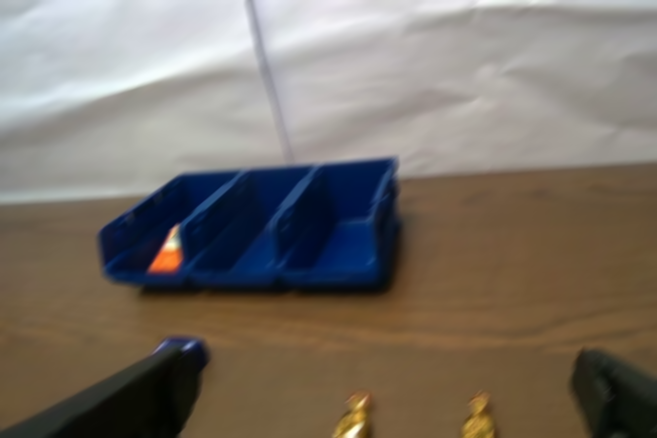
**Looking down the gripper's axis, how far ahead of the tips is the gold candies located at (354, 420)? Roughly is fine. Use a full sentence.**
Counting only the direction the gripper points, the gold candies located at (354, 420) is ahead of the jaw tips by 4 inches.

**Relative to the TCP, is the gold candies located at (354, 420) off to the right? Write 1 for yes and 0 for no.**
0

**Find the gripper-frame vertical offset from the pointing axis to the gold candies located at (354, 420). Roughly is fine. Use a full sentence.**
To bring the jaws onto the gold candies located at (354, 420) vertically in the wrist view, the gripper should travel 6 inches down.

